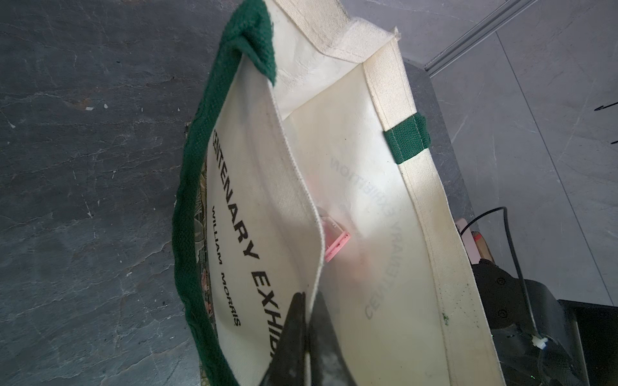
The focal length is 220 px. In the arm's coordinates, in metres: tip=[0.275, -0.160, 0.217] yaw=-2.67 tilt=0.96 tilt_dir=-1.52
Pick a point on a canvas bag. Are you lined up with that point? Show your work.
Canvas bag: at (307, 133)
Going straight down, the gripper lands at: (222, 289)
Gap right in the picture ≈ 0.050 m
Gap up in the picture ≈ 0.155 m
Picture right, in the arm's axes = (cos(yaw), sin(yaw)) = (cos(-2.67), sin(-2.67)) = (-0.891, -0.454)
Picture up, in the arm's axes = (-sin(yaw), cos(yaw)) = (0.454, -0.891)
Move = gap right × picture right + gap up × picture up = 0.050 × (-0.891, -0.454) + 0.155 × (0.454, -0.891) = (0.026, -0.161) m
Goal = tip + move = (0.275, -0.160) + (0.026, -0.161) = (0.301, -0.321) m
Distance to move = √(0.026² + (-0.161)²) = 0.163 m
Lined up (within 0.02 m)? 0.163 ≥ 0.02, so no
